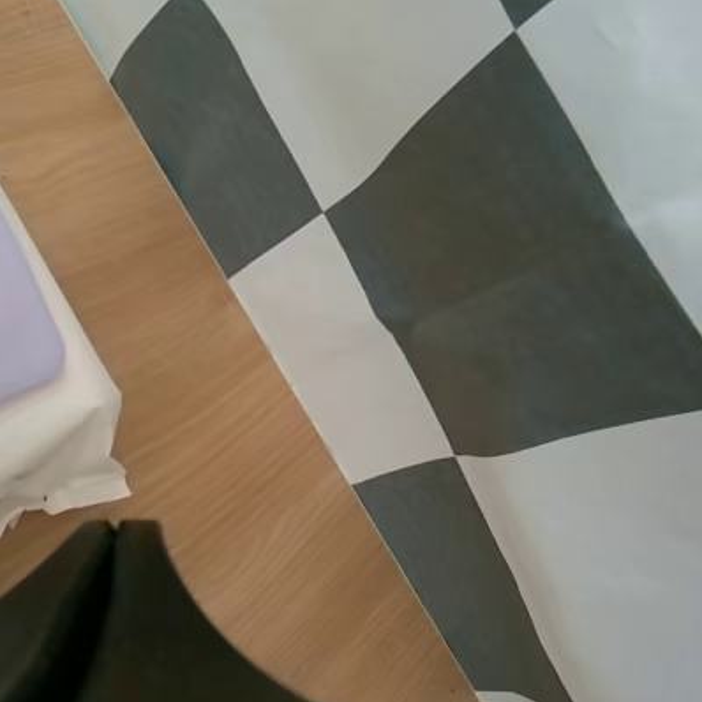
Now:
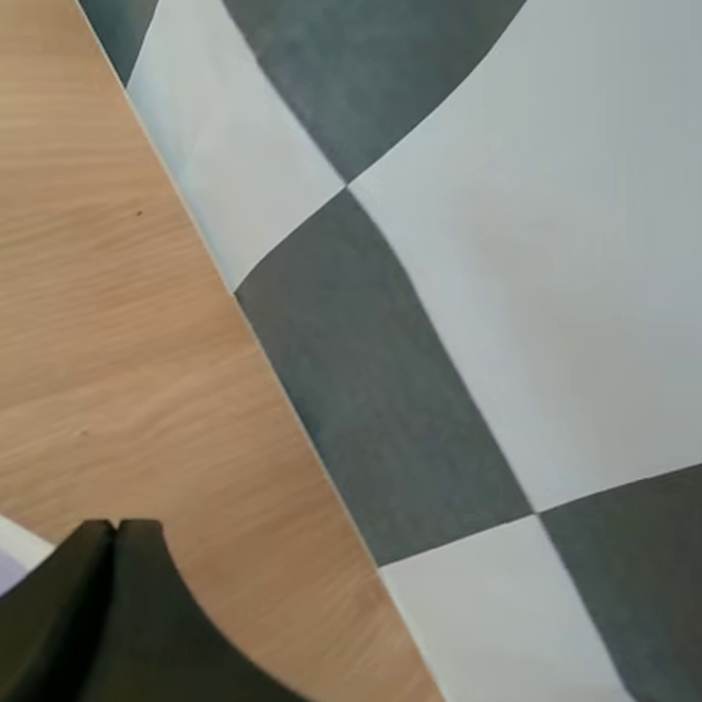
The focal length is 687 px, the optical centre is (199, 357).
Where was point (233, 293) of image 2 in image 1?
[109, 80]
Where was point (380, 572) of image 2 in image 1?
[229, 281]
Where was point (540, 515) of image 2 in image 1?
[326, 213]
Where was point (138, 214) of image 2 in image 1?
[26, 13]
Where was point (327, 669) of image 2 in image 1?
[191, 341]
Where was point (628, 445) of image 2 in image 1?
[367, 145]
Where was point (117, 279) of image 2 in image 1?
[14, 65]
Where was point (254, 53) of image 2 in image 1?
out of view
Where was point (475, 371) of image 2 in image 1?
[281, 116]
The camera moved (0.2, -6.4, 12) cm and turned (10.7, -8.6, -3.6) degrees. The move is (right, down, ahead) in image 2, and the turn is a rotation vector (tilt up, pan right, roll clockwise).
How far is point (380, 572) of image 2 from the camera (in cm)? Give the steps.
In image 1: (229, 281)
Lens distortion: small
Corrected for the turn = (229, 281) rotated by (-10.7, 8.6, 3.6) degrees = (335, 415)
Parallax in y = 415 - 572 = -157 px
Pixels from centre = 415 - 357 = 58 px
Depth = (focal length × move down - pixels from centre × move ahead) / parallax = (687 × (-6.4) - 58 × 12) / (-157) = (-4396.8 - 696) / (-157) = -5092.8 / (-157) = 32.4 cm
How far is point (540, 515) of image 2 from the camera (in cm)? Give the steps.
In image 1: (326, 213)
Lens distortion: small
Corrected for the turn = (326, 213) rotated by (-10.7, 8.6, 3.6) degrees = (438, 352)
Parallax in y = 352 - 515 = -163 px
Pixels from centre = 352 - 357 = -5 px
Depth = (focal length × move down - pixels from centre × move ahead) / parallax = (687 × (-6.4) - (-5) × 12) / (-163) = (-4396.8 - (-60)) / (-163) = -4336.8 / (-163) = 26.6 cm
